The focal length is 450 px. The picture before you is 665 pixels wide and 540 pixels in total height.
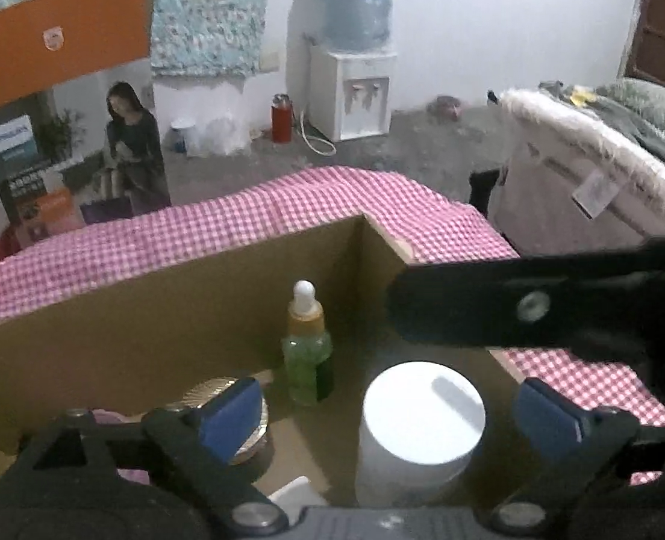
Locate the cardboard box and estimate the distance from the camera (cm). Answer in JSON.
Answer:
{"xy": [144, 308], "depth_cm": 25.2}

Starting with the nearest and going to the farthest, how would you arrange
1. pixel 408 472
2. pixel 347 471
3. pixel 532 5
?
pixel 408 472, pixel 347 471, pixel 532 5

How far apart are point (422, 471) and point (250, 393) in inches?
3.11

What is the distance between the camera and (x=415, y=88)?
75.53 inches

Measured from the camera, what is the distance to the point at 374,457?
6.93 inches

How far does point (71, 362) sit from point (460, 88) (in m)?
2.135

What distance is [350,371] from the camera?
0.324 meters

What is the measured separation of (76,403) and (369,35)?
1578mm

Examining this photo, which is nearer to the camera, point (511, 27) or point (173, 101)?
point (173, 101)

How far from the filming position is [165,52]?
1434 mm

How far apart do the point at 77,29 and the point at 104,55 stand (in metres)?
0.097

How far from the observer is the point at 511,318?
0.096 metres

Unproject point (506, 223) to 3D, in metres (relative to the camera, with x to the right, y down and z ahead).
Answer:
(0.332, -0.092, 0.812)

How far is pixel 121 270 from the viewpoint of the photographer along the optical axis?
40.5 cm

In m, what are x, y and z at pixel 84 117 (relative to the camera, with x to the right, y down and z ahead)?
(-0.589, -0.353, 0.893)

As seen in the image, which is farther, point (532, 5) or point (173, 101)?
point (532, 5)

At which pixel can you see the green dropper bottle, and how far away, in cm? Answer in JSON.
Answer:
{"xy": [306, 350], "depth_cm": 28.0}

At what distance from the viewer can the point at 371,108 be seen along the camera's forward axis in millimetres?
1680

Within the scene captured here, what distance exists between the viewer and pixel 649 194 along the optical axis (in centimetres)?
47.5
